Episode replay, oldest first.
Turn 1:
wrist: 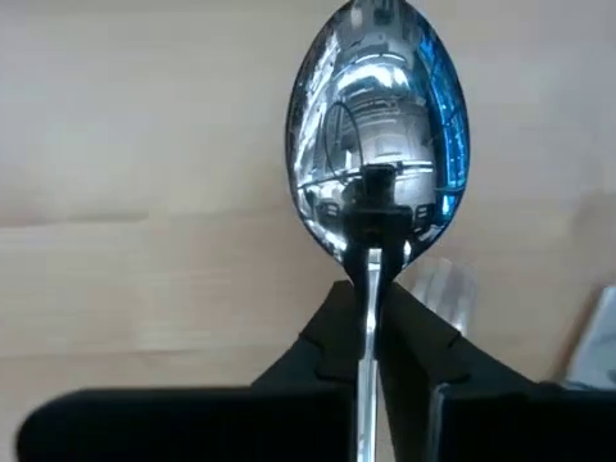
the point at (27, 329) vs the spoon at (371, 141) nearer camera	the spoon at (371, 141)
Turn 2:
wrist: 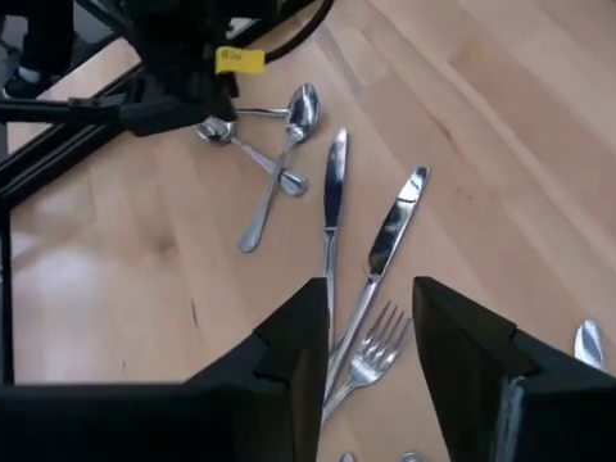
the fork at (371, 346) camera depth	32.5 cm
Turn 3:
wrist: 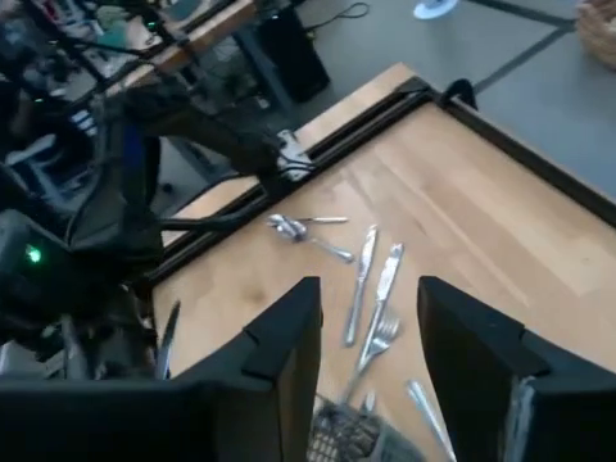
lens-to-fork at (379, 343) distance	59.0 cm
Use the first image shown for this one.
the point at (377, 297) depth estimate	9.3 cm
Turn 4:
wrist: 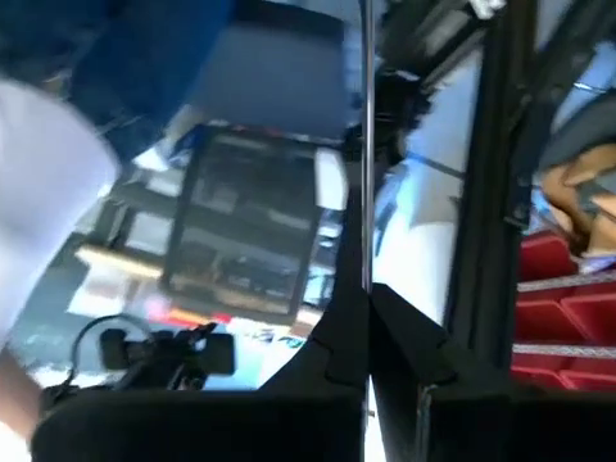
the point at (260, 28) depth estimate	98.6 cm
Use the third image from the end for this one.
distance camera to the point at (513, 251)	31.0 cm
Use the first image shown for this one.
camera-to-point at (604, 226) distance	13.7 cm
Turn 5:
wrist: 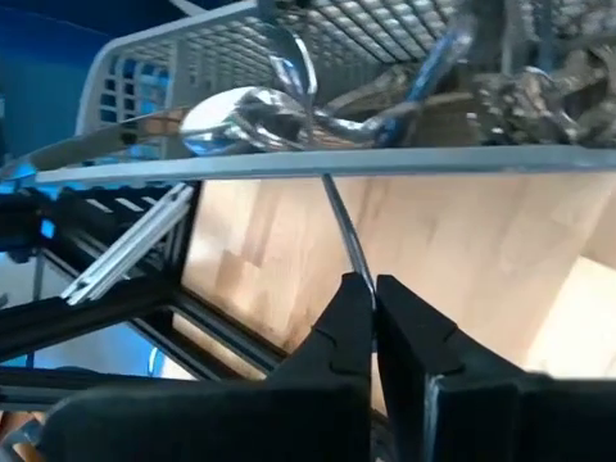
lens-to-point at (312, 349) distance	6.7 cm
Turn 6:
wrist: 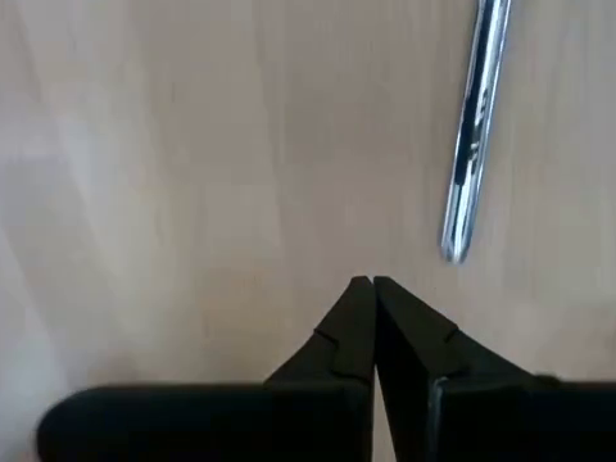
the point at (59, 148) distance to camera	18.6 cm
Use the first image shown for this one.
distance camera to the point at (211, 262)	15.1 cm
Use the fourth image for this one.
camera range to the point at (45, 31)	63.5 cm
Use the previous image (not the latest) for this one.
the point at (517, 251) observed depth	28.3 cm
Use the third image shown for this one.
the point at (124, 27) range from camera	222.1 cm
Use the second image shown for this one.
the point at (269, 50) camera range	50.2 cm
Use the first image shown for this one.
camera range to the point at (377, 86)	9.5 cm
